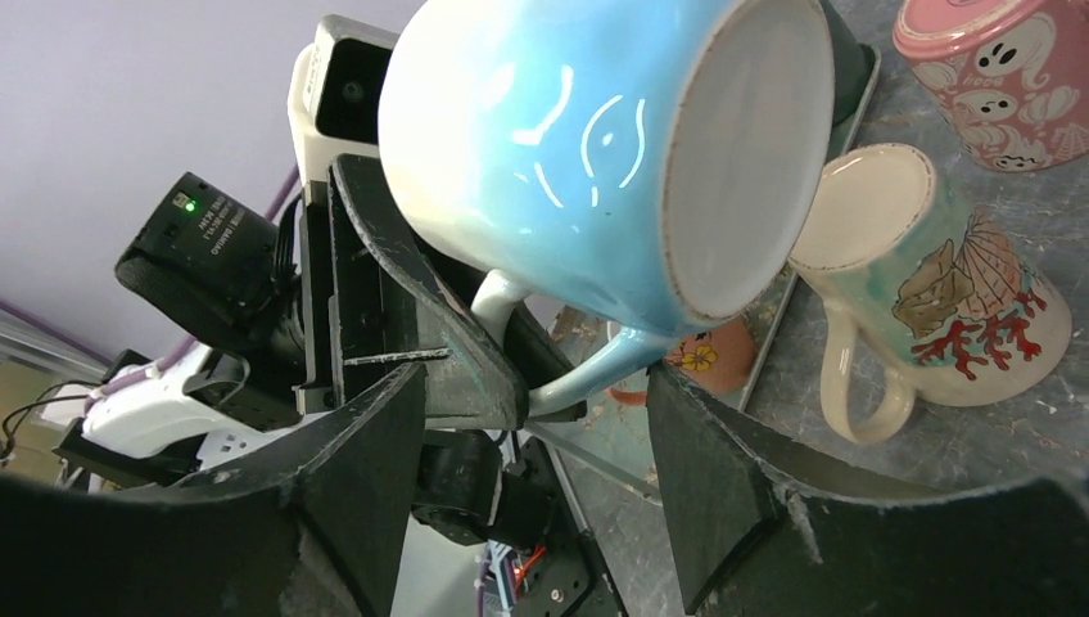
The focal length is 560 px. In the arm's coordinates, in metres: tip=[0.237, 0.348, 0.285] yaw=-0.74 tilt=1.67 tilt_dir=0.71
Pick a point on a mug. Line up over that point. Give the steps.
Mug: at (927, 286)
Where the gripper would land: (555, 384)
Error right in the picture ≈ 0.083 m
Error up in the picture ≈ 0.093 m
Picture right, in the arm's axes = (cos(yaw), sin(yaw)) = (cos(-0.74), sin(-0.74)) = (0.738, -0.674)
Picture up, in the arm's axes = (-sin(yaw), cos(yaw)) = (0.674, 0.738)
Move = error right × picture right + error up × picture up = 0.083 × (0.738, -0.674) + 0.093 × (0.674, 0.738) = (0.124, 0.013) m
Goal = tip + move = (0.237, 0.348) + (0.124, 0.013) = (0.361, 0.361) m
Length of the move = √(0.124² + 0.013²) = 0.125 m
Lined up before moving (within 0.02 m)? 0.125 ≥ 0.02, so no
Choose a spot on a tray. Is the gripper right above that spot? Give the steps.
Tray: at (606, 440)
Where the gripper would land: (555, 384)
Error right in the picture ≈ -0.206 m, ignoring height (the point only appears right of the landing spot because of the viewpoint)
Error up in the picture ≈ 0.212 m, ignoring height (the point only appears below the landing spot because of the viewpoint)
Picture right, in the arm's axes = (cos(yaw), sin(yaw)) = (cos(-0.74), sin(-0.74)) = (0.738, -0.674)
Picture up, in the arm's axes = (-sin(yaw), cos(yaw)) = (0.674, 0.738)
Move = error right × picture right + error up × picture up = -0.206 × (0.738, -0.674) + 0.212 × (0.674, 0.738) = (-0.009, 0.295) m
Goal = tip + move = (0.237, 0.348) + (-0.009, 0.295) = (0.228, 0.643) m
Length of the move = √((-0.009)² + 0.295²) = 0.295 m
Lined up (within 0.02 m)? 0.295 ≥ 0.02, so no
